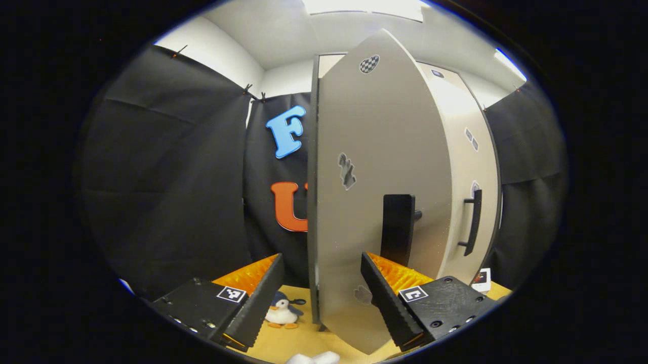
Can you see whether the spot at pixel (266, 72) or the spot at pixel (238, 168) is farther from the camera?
spot at pixel (266, 72)
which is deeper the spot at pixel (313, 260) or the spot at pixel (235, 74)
spot at pixel (235, 74)
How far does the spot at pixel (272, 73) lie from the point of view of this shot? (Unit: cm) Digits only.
143.0
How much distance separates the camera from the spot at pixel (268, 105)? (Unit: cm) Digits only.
101.7
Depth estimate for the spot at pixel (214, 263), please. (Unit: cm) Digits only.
63.0
